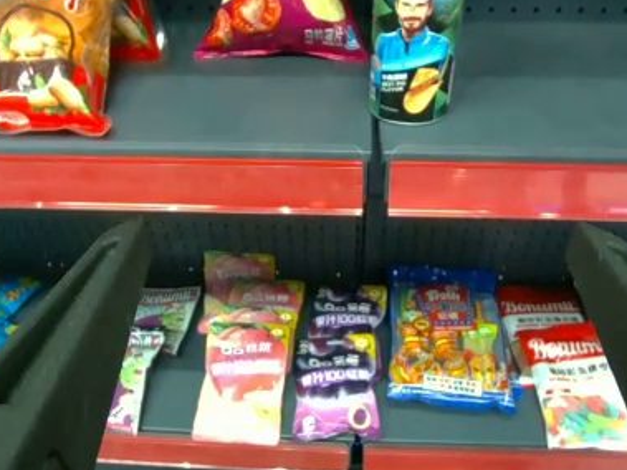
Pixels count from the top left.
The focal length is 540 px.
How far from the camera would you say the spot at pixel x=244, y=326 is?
The spot at pixel x=244, y=326 sits about 0.752m away.
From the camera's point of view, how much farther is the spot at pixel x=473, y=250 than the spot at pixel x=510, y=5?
Something like 0.219m.
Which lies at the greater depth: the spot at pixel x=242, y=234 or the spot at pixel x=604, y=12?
The spot at pixel x=242, y=234 is further away.
